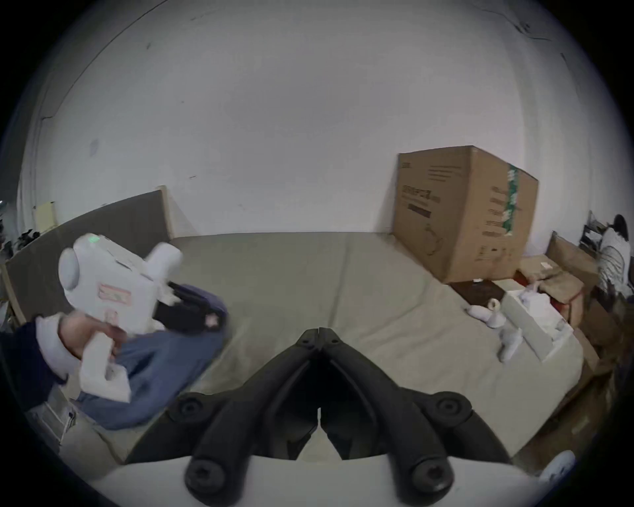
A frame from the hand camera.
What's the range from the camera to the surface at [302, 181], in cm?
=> 100.8 cm
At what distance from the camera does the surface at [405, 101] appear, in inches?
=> 31.0 in
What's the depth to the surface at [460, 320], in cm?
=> 41.1 cm
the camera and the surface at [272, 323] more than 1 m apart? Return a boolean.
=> False
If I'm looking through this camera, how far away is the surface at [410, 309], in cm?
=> 47.0 cm
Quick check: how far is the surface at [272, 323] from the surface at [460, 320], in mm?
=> 516 mm
